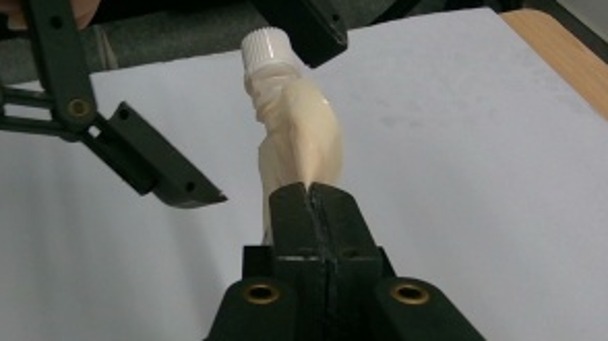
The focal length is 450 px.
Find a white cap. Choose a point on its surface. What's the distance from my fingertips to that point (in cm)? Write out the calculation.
Where the fingertips would meet: at (303, 217), depth ≈ 11.2 cm
White cap: at (267, 50), depth ≈ 11.6 cm
Ahead = object depth - fingertip depth = 11.6 - 11.2 = 0.4 cm
Right of the fingertips ≈ -0.9 cm
Down from the fingertips ≈ -4.3 cm
Total distance = √(ahead² + right² + down²) = √(0.4² + (-0.9)² + (-4.3)²) = 4.4 cm
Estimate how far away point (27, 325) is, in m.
0.262
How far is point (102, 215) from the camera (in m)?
0.306
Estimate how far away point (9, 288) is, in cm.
27.4
